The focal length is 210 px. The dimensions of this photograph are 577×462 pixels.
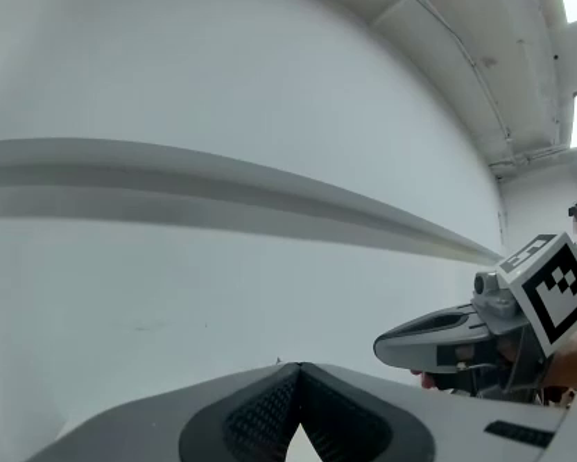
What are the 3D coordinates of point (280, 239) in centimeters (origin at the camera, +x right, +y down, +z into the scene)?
(-2.5, 2.7, 68.8)

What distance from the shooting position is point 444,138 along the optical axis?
4.468ft

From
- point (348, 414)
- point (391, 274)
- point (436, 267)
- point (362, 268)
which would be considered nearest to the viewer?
point (348, 414)

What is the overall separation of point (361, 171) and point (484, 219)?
2.021 m

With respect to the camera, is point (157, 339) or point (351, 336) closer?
point (157, 339)

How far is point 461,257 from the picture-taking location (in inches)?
59.69

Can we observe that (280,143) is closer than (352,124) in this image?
Yes

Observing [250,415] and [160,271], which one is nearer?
[250,415]

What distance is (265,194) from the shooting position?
2.258 feet

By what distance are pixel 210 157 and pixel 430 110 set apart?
171.1cm

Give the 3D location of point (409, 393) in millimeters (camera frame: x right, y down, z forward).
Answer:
(49, 64, 61)

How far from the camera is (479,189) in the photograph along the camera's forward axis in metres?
1.741

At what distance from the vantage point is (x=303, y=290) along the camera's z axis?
69.1 centimetres

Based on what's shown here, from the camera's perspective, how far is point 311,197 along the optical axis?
74.3cm

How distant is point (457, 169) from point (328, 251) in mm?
1448

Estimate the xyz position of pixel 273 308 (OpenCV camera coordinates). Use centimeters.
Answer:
(-4.8, 24.4, 62.8)

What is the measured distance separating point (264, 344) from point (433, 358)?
1.839ft

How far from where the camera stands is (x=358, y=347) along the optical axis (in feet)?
2.510

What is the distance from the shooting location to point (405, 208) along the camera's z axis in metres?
0.818

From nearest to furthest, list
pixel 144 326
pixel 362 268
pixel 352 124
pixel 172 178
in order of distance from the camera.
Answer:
1. pixel 144 326
2. pixel 172 178
3. pixel 352 124
4. pixel 362 268

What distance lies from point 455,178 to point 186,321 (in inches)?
72.59

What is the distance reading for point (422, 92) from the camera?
1353 mm

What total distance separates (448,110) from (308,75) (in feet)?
6.460
